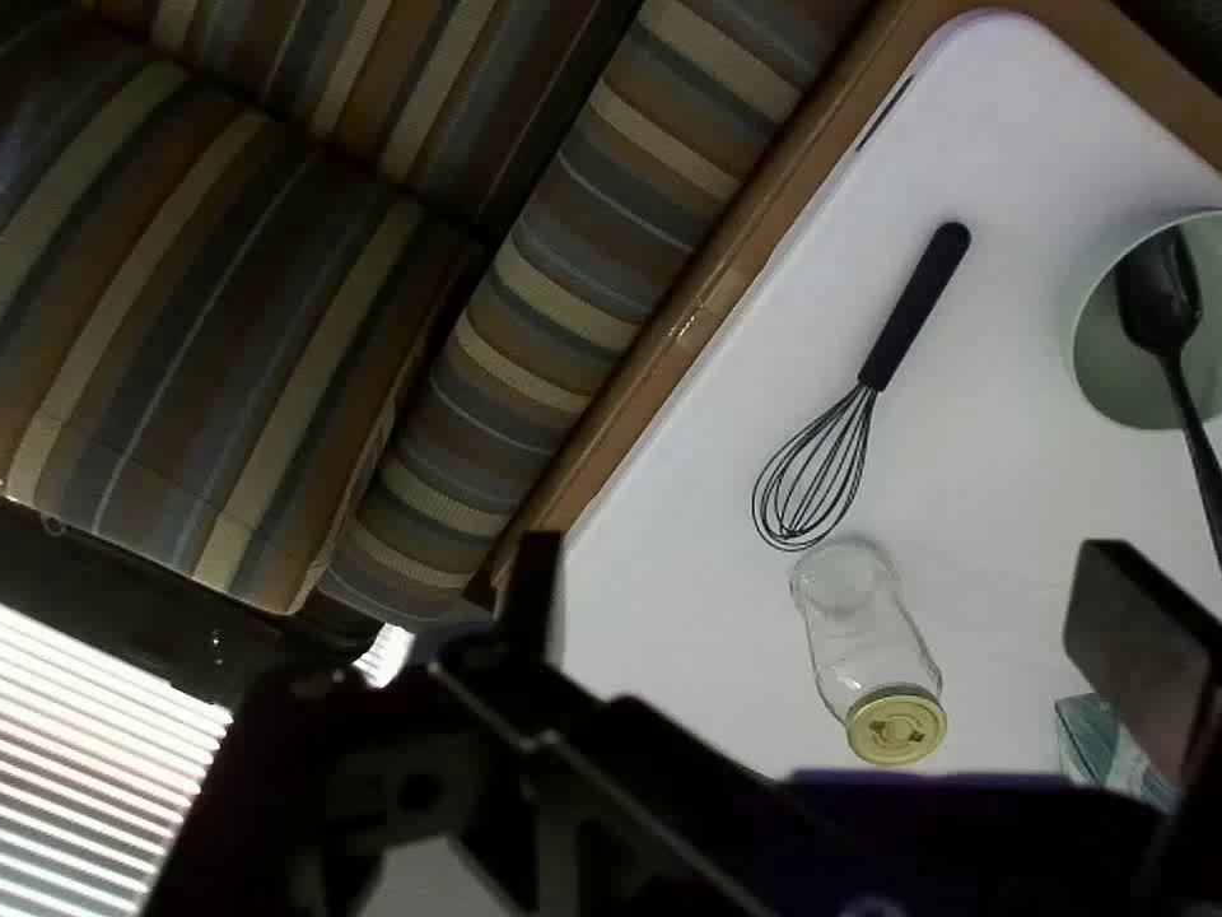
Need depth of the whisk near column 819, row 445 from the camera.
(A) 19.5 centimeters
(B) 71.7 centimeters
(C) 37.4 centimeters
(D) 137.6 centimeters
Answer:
B
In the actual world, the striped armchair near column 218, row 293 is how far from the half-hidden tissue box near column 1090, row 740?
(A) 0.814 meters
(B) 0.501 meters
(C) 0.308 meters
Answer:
A
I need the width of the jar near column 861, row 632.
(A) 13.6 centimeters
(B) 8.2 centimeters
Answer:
B
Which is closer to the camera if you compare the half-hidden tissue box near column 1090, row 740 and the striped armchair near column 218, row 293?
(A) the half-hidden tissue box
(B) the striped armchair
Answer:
B
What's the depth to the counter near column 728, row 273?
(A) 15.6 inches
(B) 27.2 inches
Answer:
B
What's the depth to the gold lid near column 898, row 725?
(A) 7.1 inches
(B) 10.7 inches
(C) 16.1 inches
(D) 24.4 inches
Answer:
D
